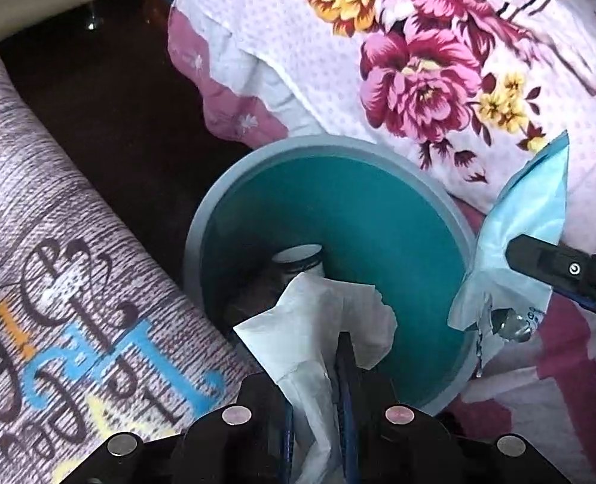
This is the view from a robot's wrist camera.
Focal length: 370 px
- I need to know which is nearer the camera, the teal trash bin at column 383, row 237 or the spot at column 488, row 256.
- the spot at column 488, row 256
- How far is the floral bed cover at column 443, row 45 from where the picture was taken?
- about 263 millimetres
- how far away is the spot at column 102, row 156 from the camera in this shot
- about 763 millimetres
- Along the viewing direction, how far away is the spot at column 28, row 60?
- about 794 millimetres
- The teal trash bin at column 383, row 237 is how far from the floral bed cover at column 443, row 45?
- about 206 millimetres
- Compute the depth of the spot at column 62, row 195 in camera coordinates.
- about 165 millimetres
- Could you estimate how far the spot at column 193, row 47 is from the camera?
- about 544 millimetres
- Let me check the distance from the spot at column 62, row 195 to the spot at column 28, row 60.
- about 1082 millimetres
